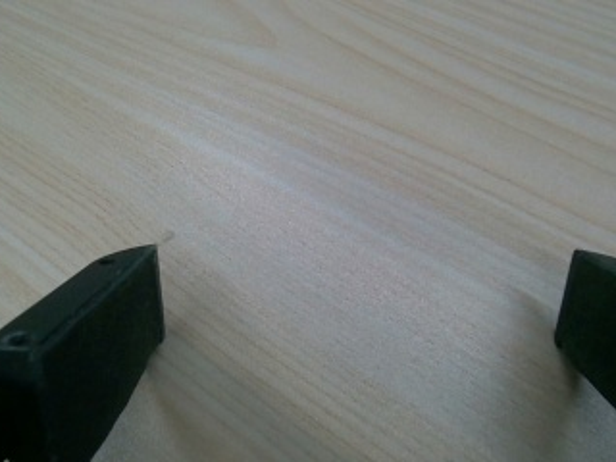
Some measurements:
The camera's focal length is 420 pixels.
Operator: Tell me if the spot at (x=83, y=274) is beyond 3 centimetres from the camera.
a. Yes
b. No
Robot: a
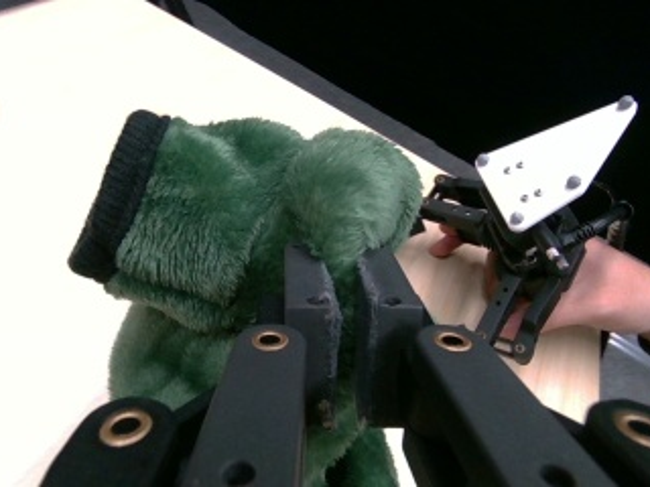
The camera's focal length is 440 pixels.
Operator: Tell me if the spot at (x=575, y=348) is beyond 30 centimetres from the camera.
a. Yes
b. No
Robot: a
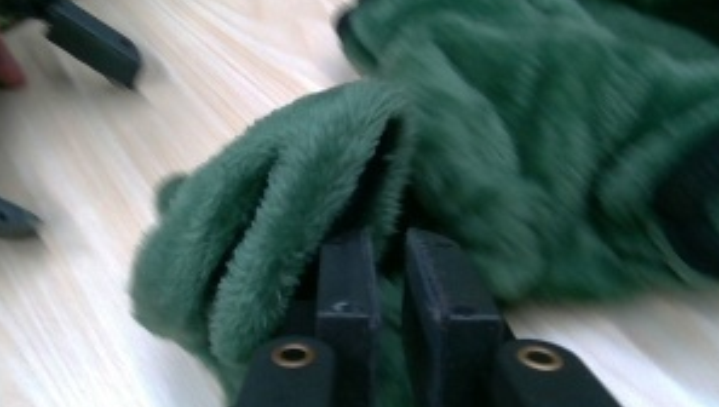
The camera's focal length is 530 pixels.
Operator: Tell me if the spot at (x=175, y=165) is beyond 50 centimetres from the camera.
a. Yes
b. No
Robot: b
